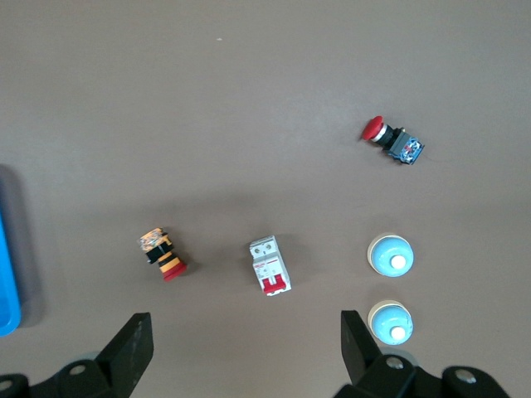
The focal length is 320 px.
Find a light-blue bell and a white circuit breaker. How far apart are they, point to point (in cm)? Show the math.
Light-blue bell: pixel (390, 253), depth ~ 45.8 cm
White circuit breaker: pixel (268, 263), depth ~ 43.0 cm
Gap across the image ~ 17.5 cm
Depth gap = 45.8 - 43.0 = 2.8 cm
Total distance = sqrt(gap across the image**2 + depth gap**2) = sqrt(17.5**2 + 2.8**2) = 17.7 cm
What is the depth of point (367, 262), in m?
0.495
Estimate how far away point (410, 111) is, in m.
0.460
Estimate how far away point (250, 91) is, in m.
0.460
